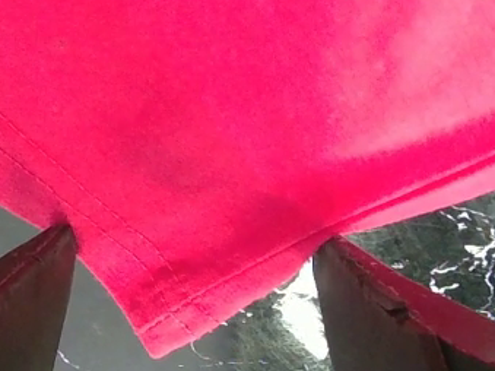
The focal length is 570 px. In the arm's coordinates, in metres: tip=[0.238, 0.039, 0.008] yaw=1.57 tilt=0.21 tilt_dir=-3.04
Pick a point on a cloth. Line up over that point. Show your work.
Cloth: pixel (219, 41)
Where the gripper would land: (190, 244)
Offset right in the image ~ 0.005 m
Offset up in the image ~ 0.057 m
Image right, in the arm's axes = (cos(yaw), sin(yaw)) = (cos(1.57), sin(1.57)) = (0.001, 1.000)
Image up, in the arm's axes = (-sin(yaw), cos(yaw)) = (-1.000, 0.001)
Move = offset right * image right + offset up * image up = 0.005 * (0.001, 1.000) + 0.057 * (-1.000, 0.001) = (-0.057, 0.005) m
Target = tip + move = (0.238, 0.039) + (-0.057, 0.005) = (0.181, 0.044) m
Distance to move = sqrt((-0.057)**2 + 0.005**2) = 0.057 m
Already lined up (within 0.02 m)? 0.057 >= 0.02, so no
